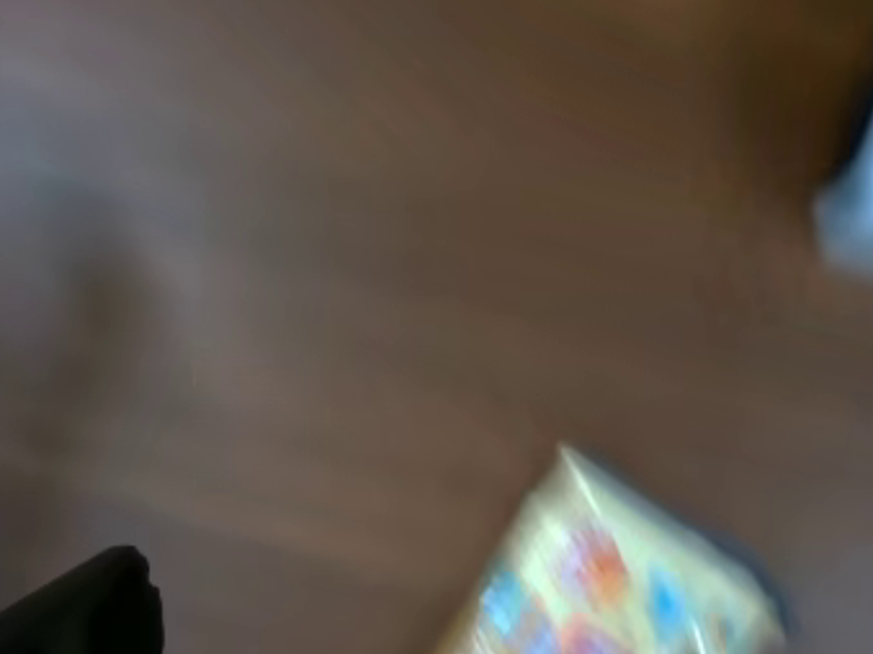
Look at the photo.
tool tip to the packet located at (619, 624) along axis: 9 inches
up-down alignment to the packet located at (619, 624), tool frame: 10 inches down
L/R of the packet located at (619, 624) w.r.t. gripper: right
